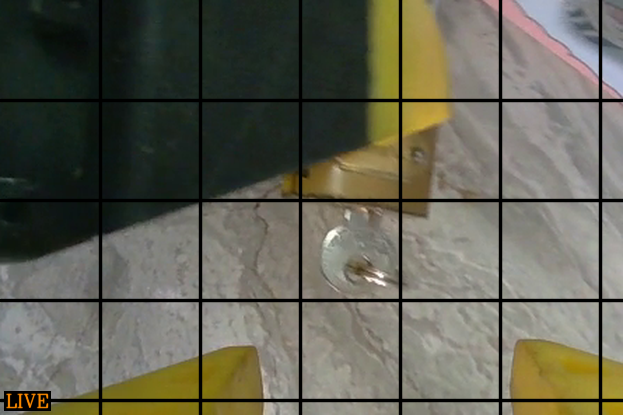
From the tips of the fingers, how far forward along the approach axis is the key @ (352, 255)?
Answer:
5.2 centimeters
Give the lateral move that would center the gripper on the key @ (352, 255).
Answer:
Left by 0.9 centimeters
